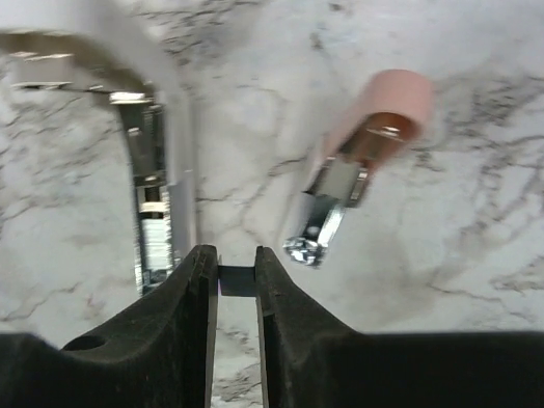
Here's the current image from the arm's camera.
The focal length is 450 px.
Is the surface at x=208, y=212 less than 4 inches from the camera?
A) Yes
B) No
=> B)
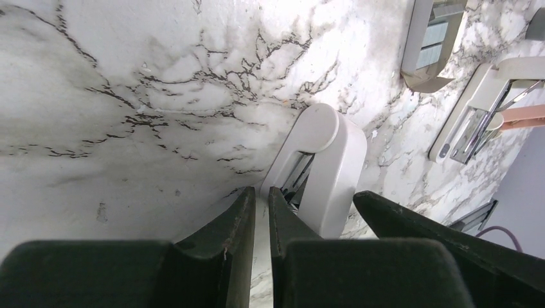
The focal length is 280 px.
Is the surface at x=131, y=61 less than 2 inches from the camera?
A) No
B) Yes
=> A)
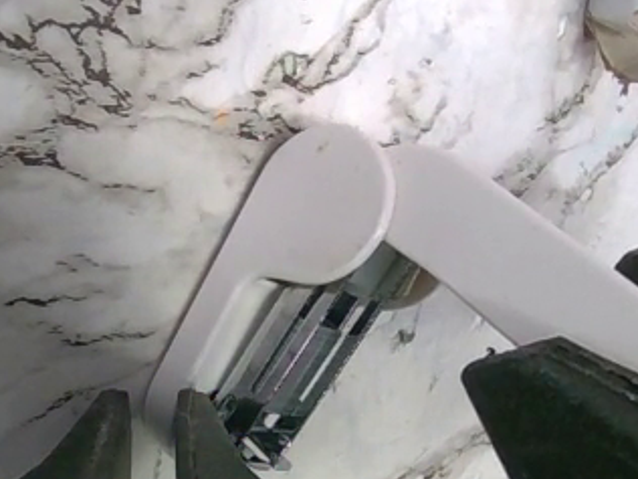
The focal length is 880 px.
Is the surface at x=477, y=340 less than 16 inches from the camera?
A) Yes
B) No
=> A)
